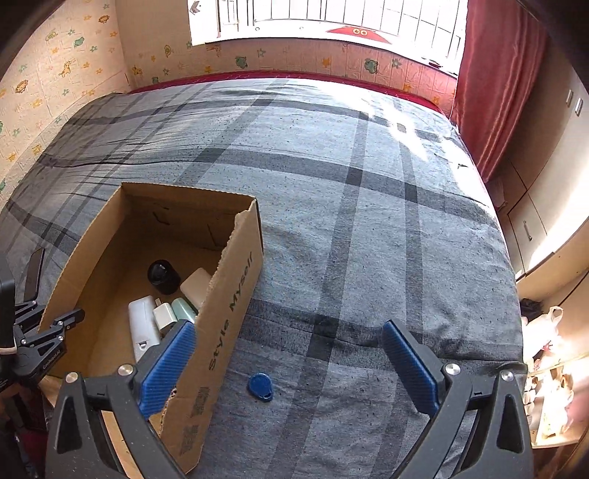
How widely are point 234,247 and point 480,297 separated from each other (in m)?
0.364

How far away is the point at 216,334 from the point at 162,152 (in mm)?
516

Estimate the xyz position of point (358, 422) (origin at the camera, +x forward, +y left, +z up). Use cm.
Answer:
(19.5, -7.7, -18.7)

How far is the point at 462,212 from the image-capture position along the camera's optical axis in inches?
14.06

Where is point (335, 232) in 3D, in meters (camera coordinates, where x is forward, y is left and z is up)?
(0.332, -0.068, 0.035)

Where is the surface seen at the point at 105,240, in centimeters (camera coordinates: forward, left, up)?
(23.1, 25.2, 2.1)

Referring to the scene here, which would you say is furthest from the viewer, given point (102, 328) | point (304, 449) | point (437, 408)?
point (102, 328)

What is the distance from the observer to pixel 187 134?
0.508 metres

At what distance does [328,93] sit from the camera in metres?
0.603

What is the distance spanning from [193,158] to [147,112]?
1.718 feet

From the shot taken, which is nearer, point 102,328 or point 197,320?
point 197,320

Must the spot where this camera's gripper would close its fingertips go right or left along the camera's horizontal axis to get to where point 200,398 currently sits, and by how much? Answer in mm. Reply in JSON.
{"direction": "left", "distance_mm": 83}

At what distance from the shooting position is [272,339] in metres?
0.251

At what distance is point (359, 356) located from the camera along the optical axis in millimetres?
241

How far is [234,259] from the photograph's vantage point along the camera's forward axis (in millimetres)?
196

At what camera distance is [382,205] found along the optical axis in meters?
0.364

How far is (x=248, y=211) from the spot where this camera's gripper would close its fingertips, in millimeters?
117

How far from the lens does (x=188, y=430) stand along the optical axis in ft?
0.476

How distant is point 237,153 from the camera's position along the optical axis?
44.0 centimetres

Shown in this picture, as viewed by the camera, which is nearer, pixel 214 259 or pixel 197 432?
pixel 197 432

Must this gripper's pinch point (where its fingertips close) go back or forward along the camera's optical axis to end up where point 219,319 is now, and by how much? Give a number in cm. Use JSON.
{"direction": "forward", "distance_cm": 5.7}

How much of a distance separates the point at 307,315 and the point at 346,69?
3.946 ft

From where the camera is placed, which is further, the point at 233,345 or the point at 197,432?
the point at 233,345

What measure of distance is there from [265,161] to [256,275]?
0.254 m

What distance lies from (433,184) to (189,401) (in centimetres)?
54.0

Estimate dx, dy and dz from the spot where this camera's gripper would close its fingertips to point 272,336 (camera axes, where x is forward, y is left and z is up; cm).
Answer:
(12.4, 2.2, -5.7)

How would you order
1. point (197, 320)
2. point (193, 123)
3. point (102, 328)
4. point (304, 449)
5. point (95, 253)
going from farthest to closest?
1. point (193, 123)
2. point (102, 328)
3. point (95, 253)
4. point (304, 449)
5. point (197, 320)
